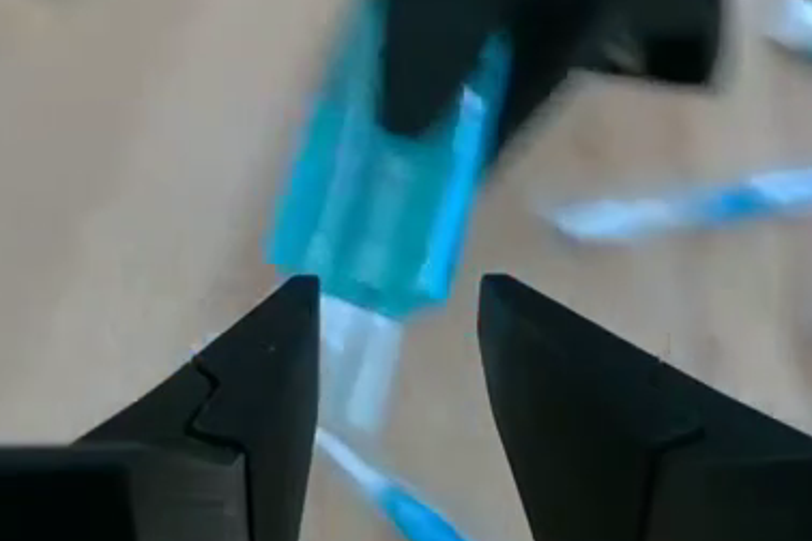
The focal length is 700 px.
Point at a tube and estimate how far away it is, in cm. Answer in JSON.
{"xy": [392, 194], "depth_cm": 12.7}
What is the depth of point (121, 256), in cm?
23.5
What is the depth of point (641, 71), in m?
0.22
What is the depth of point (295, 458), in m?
0.08
